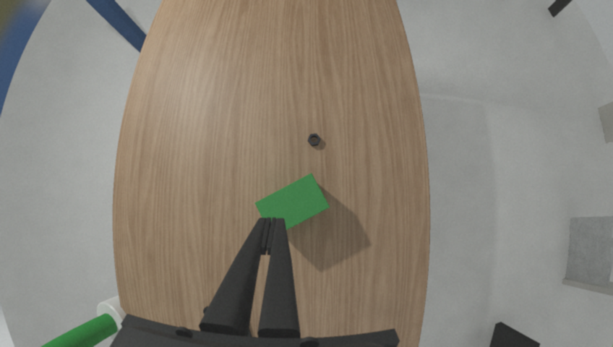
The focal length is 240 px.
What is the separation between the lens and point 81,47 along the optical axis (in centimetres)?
116.4

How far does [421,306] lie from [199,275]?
1.135 ft

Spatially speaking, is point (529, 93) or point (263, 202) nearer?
point (263, 202)

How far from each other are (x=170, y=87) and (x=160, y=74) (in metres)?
0.048

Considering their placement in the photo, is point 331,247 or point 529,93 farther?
point 529,93

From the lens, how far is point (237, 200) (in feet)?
1.078

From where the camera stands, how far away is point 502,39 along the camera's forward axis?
104.0cm

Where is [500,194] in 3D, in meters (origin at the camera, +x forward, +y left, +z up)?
(0.911, -0.977, -0.104)

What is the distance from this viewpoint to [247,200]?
32.8cm

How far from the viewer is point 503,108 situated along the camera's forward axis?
0.971m

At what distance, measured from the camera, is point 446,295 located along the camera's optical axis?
859 mm

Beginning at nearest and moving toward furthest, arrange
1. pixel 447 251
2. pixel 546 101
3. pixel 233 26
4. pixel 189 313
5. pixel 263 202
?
pixel 263 202 < pixel 189 313 < pixel 233 26 < pixel 447 251 < pixel 546 101

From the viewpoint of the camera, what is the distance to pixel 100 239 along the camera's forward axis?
941 mm

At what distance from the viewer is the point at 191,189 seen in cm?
33.3

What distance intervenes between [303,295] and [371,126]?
0.867ft

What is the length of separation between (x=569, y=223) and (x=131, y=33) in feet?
9.688

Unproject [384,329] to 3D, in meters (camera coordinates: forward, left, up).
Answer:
(0.295, -0.119, -0.238)

